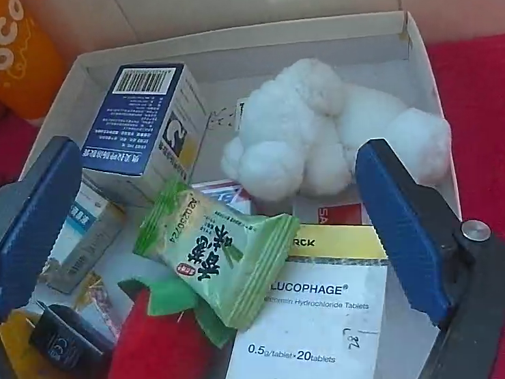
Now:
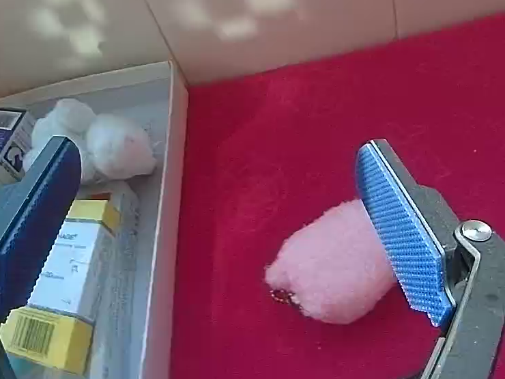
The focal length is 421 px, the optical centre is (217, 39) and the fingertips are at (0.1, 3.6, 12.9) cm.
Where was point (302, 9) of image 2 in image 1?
out of view
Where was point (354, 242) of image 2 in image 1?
out of view
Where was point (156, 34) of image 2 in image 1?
out of view
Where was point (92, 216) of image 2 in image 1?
[367, 253]
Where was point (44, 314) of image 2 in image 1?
out of view
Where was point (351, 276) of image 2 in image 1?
out of view
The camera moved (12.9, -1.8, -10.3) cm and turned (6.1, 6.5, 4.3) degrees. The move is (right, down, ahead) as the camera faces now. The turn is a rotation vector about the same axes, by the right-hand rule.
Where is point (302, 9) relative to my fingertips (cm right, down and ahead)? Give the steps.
In image 1: out of view, so can't triangulate
Estimated depth ≈ 33.6 cm
Right of the camera ≈ 6.9 cm
Down from the camera ≈ -2.5 cm
Offset = (right, down, depth) - fingertips = (6.9, -2.5, 33.6) - (0.1, 3.6, 12.9) = (6.8, -6.1, 20.7) cm
If I closed now, would that point be between the fingertips? no
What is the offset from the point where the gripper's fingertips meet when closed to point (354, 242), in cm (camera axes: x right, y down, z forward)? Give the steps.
In image 1: out of view, so can't triangulate
Estimated depth ≈ 18.8 cm
Right of the camera ≈ 7.0 cm
Down from the camera ≈ 10.3 cm
Offset = (right, down, depth) - fingertips = (7.0, 10.3, 18.8) - (0.1, 3.6, 12.9) = (6.9, 6.7, 5.9) cm
If I closed now, would that point be between the fingertips? no
